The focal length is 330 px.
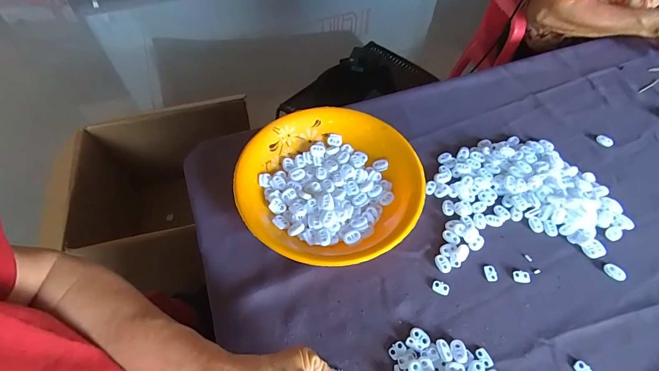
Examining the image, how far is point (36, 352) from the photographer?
0.218 m

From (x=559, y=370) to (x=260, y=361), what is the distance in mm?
315

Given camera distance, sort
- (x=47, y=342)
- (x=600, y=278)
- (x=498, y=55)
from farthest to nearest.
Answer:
1. (x=498, y=55)
2. (x=600, y=278)
3. (x=47, y=342)

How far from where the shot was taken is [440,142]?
1.721 feet

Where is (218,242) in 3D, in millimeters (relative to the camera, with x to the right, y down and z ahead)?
(-140, 72, 415)

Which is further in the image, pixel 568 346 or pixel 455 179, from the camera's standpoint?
pixel 455 179

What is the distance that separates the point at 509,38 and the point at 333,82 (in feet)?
1.422

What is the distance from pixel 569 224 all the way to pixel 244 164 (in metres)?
0.438

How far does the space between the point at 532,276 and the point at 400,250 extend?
0.164m

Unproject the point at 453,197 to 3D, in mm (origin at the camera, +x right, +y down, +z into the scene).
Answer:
(173, 17, 459)

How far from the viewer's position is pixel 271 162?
475 mm

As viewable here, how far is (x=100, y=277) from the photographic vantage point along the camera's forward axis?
12.11 inches

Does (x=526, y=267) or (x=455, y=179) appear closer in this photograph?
(x=526, y=267)

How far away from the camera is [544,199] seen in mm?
448

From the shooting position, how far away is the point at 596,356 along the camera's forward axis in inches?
14.05

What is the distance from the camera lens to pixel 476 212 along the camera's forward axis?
44.8 cm

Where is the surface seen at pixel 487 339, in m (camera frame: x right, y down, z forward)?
(0.174, 0.169, 0.362)

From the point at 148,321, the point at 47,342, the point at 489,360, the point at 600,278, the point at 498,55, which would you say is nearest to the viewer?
the point at 47,342

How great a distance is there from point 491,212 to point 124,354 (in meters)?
0.443

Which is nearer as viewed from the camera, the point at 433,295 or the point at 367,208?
the point at 433,295

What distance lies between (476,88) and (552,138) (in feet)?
0.495

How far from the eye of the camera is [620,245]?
42.9 cm

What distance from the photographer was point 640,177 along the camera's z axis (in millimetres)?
494
